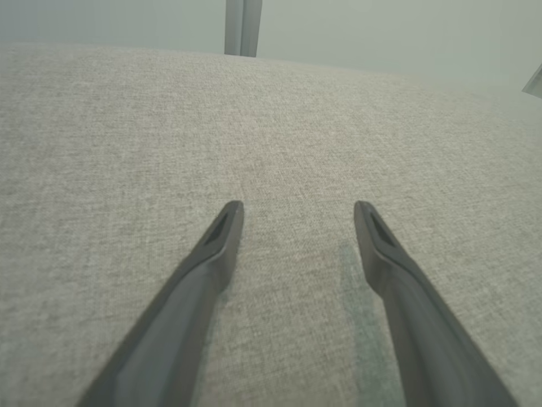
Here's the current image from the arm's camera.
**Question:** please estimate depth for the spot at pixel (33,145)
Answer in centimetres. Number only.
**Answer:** 12.8

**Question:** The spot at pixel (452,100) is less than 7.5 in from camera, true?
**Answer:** no

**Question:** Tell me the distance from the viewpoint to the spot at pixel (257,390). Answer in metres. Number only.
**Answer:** 0.077

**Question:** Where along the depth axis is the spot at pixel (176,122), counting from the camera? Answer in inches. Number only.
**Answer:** 6.2

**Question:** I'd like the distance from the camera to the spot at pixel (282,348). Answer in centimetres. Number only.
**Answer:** 8.5

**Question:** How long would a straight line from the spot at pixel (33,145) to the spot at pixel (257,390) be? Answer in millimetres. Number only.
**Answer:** 141

